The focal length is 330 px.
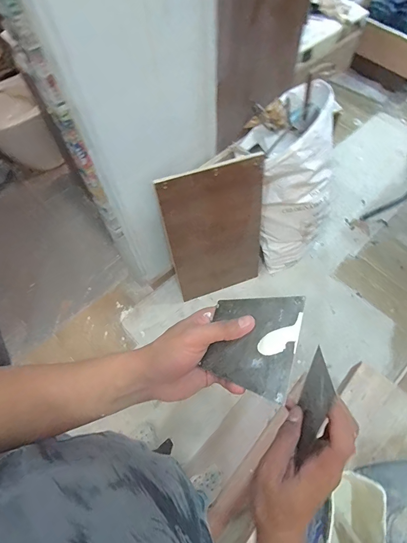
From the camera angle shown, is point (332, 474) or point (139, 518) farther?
point (139, 518)

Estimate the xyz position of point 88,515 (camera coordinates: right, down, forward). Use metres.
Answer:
(-0.099, 0.212, 0.290)

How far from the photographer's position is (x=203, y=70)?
0.969m

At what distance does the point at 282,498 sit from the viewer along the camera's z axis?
304 mm

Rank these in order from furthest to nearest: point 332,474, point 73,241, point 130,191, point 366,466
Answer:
1. point 73,241
2. point 130,191
3. point 366,466
4. point 332,474

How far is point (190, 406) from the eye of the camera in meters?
1.404

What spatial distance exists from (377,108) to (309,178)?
1486mm

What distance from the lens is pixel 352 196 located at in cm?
186.2

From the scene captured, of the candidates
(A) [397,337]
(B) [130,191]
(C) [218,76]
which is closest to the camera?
(C) [218,76]

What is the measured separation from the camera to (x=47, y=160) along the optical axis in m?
1.934

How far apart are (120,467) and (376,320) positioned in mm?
1456

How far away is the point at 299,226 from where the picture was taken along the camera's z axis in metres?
1.434

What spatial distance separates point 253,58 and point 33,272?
1.441 meters

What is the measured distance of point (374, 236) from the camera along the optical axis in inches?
67.71

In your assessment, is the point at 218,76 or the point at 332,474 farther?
the point at 218,76

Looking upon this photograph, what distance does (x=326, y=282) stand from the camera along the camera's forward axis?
162.2cm

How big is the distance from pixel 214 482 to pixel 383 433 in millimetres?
672

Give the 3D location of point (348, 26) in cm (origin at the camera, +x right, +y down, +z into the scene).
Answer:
(60.6, -101.4, 132.2)

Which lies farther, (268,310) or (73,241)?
(73,241)

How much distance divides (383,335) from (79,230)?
166.3 centimetres

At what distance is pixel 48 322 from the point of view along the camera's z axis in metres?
1.615

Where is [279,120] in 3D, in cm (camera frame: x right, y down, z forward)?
(28.9, -56.2, 120.7)

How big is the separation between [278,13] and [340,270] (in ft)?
3.702
